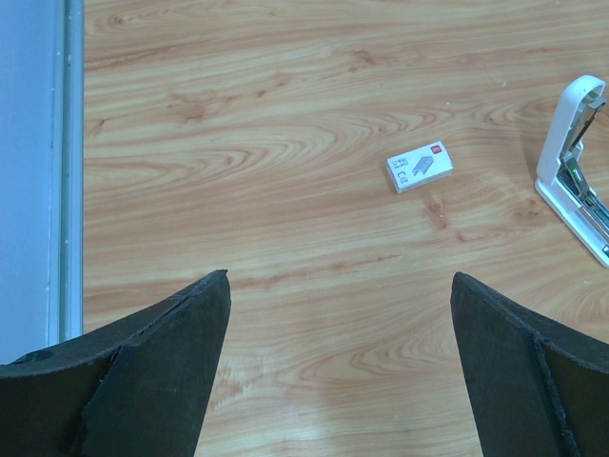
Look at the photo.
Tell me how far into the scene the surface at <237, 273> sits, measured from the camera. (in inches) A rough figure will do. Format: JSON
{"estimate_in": 15}

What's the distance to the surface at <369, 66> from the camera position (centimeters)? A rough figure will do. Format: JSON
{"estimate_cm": 42}

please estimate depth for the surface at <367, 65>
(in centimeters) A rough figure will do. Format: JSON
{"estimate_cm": 42}

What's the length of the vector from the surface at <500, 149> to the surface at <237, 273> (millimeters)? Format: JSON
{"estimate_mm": 275}

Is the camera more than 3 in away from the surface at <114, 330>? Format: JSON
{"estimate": true}

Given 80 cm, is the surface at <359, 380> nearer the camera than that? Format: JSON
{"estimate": true}

